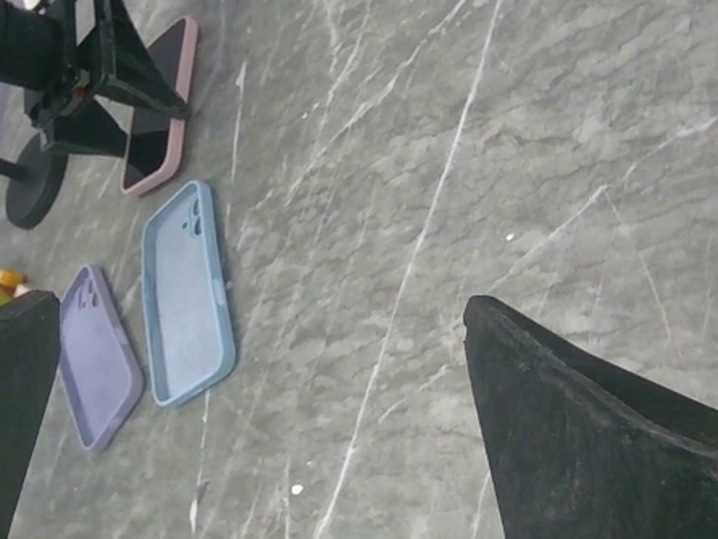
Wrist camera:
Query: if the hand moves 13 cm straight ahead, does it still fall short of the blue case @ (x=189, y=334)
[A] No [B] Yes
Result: [B] Yes
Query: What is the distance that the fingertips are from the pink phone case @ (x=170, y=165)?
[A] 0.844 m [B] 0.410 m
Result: [B] 0.410 m
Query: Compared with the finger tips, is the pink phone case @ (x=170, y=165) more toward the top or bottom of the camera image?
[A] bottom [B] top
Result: [B] top
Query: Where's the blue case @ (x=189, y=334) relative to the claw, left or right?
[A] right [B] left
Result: [B] left
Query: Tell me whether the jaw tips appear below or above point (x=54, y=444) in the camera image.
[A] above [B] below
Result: [A] above
